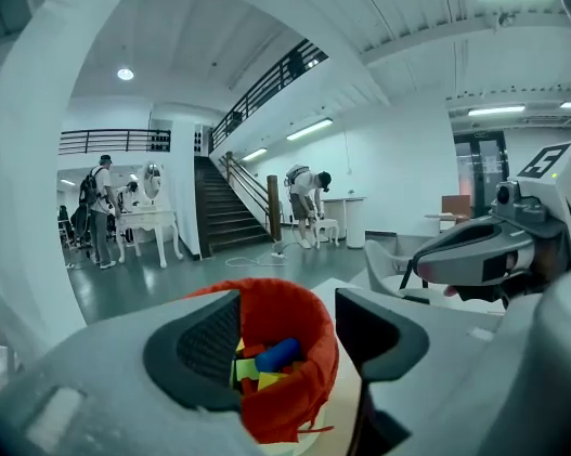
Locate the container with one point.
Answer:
(300,394)

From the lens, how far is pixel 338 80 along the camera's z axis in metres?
1.70

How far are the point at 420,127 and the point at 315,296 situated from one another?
3269mm

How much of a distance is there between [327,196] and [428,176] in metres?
2.08

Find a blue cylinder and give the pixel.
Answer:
(280, 353)

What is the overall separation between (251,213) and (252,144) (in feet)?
7.33

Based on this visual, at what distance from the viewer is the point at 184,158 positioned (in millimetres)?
2135

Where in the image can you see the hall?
(100, 208)

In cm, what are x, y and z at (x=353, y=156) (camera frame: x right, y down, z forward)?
(139.3, -143.3, 297.3)

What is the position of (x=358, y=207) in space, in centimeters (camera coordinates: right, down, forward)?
(108.2, -29.4, 229.9)

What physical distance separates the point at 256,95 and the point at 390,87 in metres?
2.99

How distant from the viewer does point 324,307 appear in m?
0.17

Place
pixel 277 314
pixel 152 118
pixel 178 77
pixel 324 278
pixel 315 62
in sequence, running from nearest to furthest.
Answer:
pixel 277 314 < pixel 324 278 < pixel 315 62 < pixel 178 77 < pixel 152 118

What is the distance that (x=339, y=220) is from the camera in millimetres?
2913

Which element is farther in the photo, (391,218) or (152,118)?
(152,118)

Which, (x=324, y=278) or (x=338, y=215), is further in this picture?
(x=338, y=215)

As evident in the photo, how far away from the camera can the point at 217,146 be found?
4849mm

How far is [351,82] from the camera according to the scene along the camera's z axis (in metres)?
1.70

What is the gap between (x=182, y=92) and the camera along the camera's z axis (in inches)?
168.15

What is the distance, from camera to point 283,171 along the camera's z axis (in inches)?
179.56
